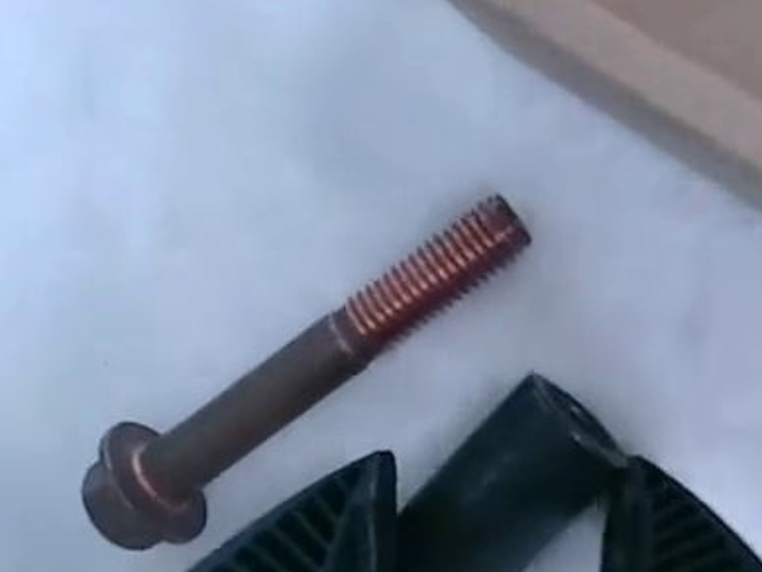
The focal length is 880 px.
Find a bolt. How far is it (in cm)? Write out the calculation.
Location: (146, 482)
Edges: (91, 520), (480, 282)
Size in pixels = √((480 − 91)² + (520 − 282)²) = 456 px
Real size ≈ 7.5 cm
Depth = focal length × real size ÷ size in pixels = 880 × 7.5 ÷ 456 = 14.5 cm
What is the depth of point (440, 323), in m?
0.135
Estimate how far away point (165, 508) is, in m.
0.144
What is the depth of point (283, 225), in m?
0.140
